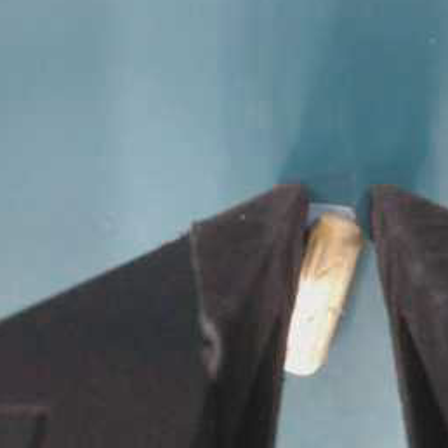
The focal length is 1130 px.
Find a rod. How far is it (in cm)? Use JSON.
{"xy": [323, 292], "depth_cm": 15.1}
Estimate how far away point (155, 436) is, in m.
0.079
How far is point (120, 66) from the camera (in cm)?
14.3
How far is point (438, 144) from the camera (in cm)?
14.9
